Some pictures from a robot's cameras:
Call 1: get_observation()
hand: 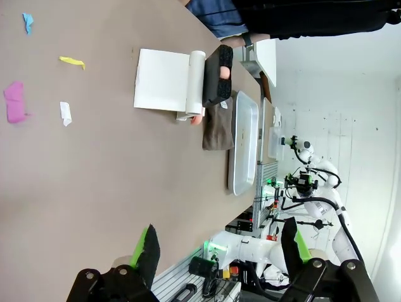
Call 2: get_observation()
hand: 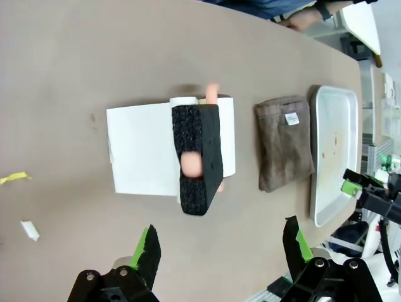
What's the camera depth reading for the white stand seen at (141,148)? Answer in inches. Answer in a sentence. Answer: The estimated depth of the white stand seen at (141,148) from the camera is 9.9 inches.
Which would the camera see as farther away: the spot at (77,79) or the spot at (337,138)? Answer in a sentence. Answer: In terms of distance to the camera, between the spot at (77,79) and the spot at (337,138) the larger belongs to the spot at (337,138).
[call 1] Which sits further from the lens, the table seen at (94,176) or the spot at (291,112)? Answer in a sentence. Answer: Of the spot at (291,112) and the table seen at (94,176), the more remote from the camera is the spot at (291,112).
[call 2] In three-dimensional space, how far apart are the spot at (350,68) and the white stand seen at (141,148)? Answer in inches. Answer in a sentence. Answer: The straight-line distance between the spot at (350,68) and the white stand seen at (141,148) is 29.0 inches.
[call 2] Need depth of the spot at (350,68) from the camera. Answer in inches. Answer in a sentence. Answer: Judging by eye, the spot at (350,68) is 24.7 inches from the camera.
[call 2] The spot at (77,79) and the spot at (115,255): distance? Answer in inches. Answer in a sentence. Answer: The segment joining the spot at (77,79) and the spot at (115,255) has a length of 9.1 inches.
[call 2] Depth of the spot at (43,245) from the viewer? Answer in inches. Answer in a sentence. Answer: The distance from the camera to the spot at (43,245) is 8.8 inches.
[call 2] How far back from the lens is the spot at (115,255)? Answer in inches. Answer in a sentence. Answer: The picture puts the spot at (115,255) at a depth of 10.9 inches.
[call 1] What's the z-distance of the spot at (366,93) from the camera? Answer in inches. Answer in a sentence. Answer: The picture puts the spot at (366,93) at a depth of 112.6 inches.
